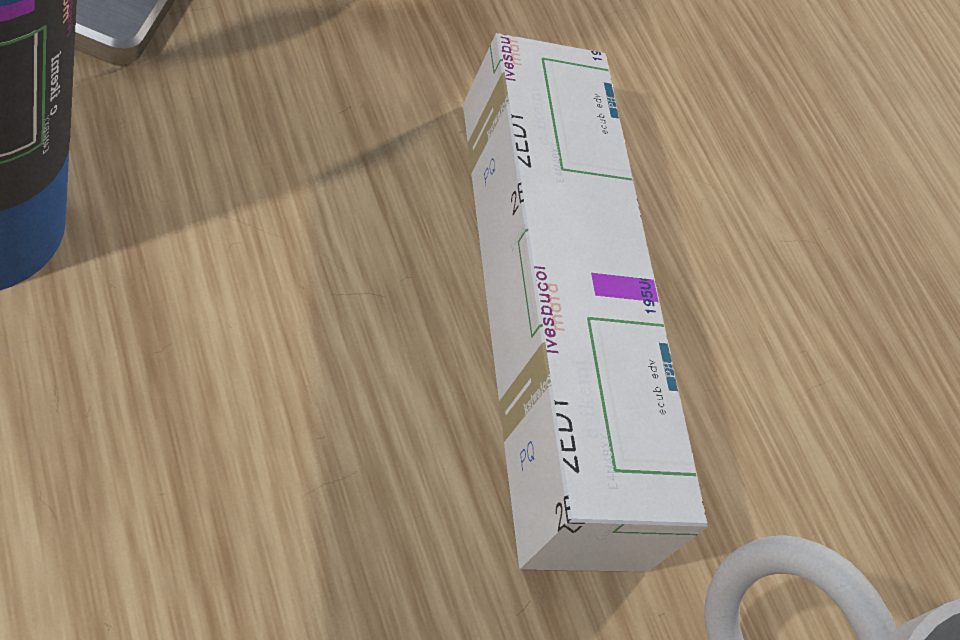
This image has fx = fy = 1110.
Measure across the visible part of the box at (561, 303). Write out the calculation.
Real size ≈ 5.9 cm
Edges: (488, 312), (656, 292)
Apparent size = √((656 − 488)² + (312 − 292)²) = 169 px
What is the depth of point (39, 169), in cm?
30.1
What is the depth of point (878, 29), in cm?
56.9
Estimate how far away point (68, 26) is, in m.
0.273
